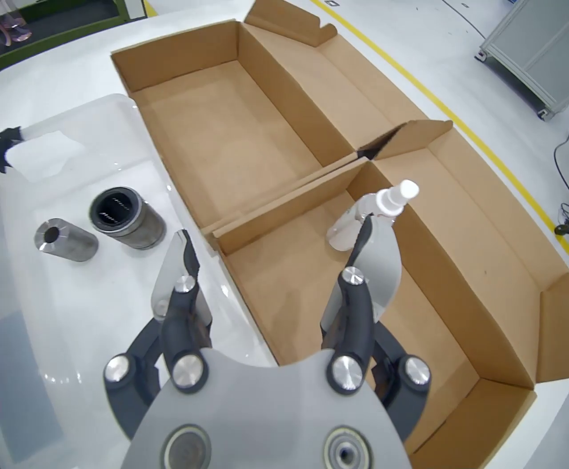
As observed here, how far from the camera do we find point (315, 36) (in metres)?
0.431

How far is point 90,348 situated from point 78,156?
225 millimetres

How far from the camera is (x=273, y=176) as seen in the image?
0.316 metres

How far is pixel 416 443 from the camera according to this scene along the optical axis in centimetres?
21.8

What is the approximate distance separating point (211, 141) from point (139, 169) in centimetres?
11.0

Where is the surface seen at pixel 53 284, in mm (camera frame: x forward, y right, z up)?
(242, -264, -69)

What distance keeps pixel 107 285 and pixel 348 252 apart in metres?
0.303

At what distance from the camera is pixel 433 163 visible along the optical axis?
1.140 ft

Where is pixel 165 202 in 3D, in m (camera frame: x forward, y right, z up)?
(0.290, -0.149, 0.033)

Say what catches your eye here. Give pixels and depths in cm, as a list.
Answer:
- wider ringed sleeve (127,218): 20.7 cm
- white spray bottle (383,201): 18.2 cm
- slimmer slotted cylinder (66,241): 21.5 cm

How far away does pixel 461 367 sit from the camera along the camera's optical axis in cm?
25.0

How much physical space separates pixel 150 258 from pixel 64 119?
0.174 metres

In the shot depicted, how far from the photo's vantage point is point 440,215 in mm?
262

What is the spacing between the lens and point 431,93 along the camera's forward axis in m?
1.481

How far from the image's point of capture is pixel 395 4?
81.61 inches

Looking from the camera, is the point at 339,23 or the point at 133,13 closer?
the point at 133,13

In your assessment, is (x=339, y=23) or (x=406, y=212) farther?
(x=339, y=23)

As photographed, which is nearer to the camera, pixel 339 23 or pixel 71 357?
pixel 71 357
